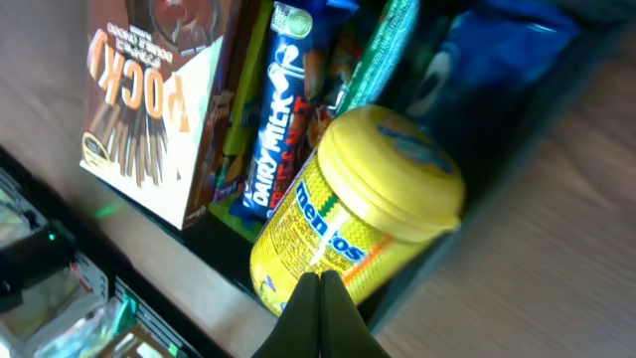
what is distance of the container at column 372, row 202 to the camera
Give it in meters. 0.102
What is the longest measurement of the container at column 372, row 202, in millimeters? 97
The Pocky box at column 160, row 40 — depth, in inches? 5.2
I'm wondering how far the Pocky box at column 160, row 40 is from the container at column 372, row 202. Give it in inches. 4.3
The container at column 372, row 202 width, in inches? 2.1
